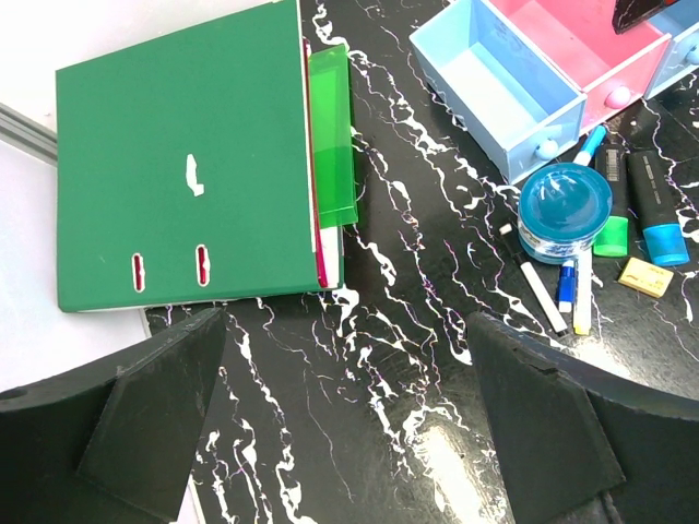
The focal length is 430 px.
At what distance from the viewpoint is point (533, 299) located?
386mm

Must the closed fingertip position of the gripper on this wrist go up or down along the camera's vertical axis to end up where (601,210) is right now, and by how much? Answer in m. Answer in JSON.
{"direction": "up", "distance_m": 0.060}

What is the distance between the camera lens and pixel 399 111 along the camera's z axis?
48.7cm

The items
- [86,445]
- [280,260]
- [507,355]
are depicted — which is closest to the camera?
[86,445]

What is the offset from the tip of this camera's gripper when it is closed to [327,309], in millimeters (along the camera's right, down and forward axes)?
(-23, 26, 300)

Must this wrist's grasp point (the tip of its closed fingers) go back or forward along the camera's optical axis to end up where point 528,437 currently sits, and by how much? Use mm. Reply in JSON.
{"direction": "back", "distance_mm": 47}

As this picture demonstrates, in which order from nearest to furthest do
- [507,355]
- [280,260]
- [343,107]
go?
[507,355]
[280,260]
[343,107]

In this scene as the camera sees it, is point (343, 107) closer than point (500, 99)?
No

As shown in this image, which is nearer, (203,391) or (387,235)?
(203,391)

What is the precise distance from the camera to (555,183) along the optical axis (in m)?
0.310

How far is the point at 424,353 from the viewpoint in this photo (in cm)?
40.5

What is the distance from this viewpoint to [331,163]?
48.6 cm

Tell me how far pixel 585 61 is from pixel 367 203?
26.1 cm

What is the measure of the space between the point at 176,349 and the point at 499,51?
0.450 m

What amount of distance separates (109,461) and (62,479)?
0.013 meters

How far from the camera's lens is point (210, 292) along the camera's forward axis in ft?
1.354

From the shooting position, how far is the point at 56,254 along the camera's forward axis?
1.657ft

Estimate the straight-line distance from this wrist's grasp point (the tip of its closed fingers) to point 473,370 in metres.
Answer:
0.274

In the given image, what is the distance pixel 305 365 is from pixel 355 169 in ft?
0.732

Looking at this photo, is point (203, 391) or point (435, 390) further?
point (435, 390)

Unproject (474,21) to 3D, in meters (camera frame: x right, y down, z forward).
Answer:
(0.127, -0.253, 0.436)

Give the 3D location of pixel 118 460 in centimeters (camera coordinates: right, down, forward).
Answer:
(-4.6, 3.8, 8.3)

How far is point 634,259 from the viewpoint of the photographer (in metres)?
0.358

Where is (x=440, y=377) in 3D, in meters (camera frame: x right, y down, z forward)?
(0.083, 0.103, 0.395)

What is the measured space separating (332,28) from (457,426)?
0.502m

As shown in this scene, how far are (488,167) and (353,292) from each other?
0.189 m

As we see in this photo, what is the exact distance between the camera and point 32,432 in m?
0.061
